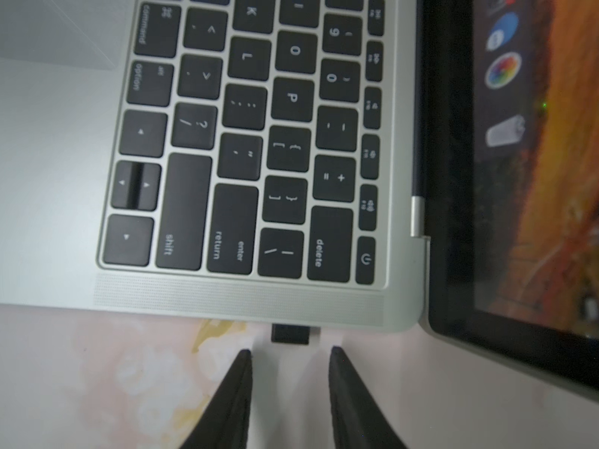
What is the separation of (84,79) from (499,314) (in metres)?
0.163

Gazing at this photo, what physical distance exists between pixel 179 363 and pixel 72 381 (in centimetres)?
4.0

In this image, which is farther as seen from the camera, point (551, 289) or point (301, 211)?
point (301, 211)

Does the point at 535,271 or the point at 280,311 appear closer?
the point at 535,271

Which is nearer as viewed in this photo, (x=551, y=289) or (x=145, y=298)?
(x=551, y=289)

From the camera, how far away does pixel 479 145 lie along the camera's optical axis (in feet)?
0.284

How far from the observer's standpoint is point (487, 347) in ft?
0.260

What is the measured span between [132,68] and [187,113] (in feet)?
0.090

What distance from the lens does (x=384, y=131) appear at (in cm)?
10.3

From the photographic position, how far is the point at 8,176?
0.087 meters

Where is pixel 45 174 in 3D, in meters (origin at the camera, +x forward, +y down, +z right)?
(0.089, -0.017, -0.095)

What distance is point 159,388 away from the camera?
0.311 ft

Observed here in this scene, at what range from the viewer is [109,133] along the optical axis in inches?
3.62

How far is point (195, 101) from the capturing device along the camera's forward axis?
0.096 metres

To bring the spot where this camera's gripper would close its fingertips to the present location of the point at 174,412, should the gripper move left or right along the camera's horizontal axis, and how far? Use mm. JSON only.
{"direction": "left", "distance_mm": 44}

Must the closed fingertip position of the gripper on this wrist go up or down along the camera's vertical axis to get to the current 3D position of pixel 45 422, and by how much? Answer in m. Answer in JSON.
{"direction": "down", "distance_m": 0.020}

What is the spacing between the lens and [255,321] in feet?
0.304

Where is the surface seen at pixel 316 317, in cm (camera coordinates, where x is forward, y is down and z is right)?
(9.5, 3.2, 0.6)

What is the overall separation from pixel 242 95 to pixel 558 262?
10.9 cm

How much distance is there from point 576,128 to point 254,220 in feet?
0.308

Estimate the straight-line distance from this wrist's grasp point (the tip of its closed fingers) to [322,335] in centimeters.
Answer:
1.6

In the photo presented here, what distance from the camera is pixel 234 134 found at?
0.317 feet

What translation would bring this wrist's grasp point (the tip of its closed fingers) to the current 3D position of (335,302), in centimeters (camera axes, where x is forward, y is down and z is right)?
(-0.1, -2.2, 1.7)

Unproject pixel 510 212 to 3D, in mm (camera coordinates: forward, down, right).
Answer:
(77, -3, 62)
